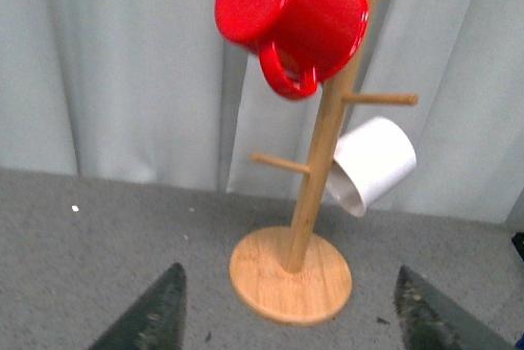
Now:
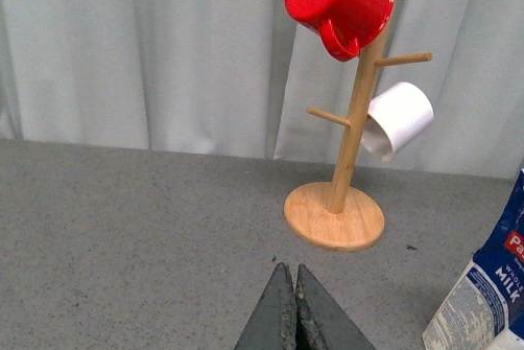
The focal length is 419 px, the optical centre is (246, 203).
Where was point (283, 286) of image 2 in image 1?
on the gripper
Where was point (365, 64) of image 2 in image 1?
[331, 97]
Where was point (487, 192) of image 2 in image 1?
[475, 242]
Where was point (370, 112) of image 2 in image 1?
[335, 156]
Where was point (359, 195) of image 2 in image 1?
[323, 247]
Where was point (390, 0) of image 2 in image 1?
[364, 17]
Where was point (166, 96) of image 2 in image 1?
[95, 114]
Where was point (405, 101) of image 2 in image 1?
[380, 147]
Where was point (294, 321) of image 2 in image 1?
on the gripper
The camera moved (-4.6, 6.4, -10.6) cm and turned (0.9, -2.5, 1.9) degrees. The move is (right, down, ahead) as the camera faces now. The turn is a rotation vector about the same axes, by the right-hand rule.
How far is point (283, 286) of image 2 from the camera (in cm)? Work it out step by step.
Match in image 1: it moves with the camera, so can't triangulate
Depth ≈ 8.8 cm
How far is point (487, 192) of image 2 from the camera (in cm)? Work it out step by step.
Match in image 1: (475, 242)
Lens distortion: small
Corrected for the turn = (475, 242) rotated by (-0.9, 2.5, -1.9) degrees = (501, 242)
Shift in y = 242 - 192 = 50 px
Pixels from centre = 242 - 203 = 39 px
Depth = (focal length × move down - pixels from centre × move ahead) / shift = (419 × 6.4 - 39 × (-10.6)) / 50 = (2681.6 - (-413.4)) / 50 = 3095 / 50 = 61.9 cm
